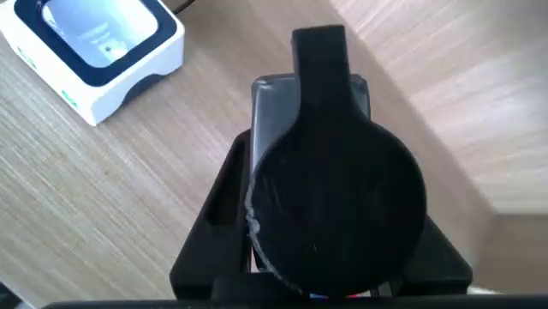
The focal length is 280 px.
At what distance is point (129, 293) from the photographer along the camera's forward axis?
0.813 ft

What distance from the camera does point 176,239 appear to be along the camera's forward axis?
269 millimetres

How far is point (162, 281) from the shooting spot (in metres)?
0.258
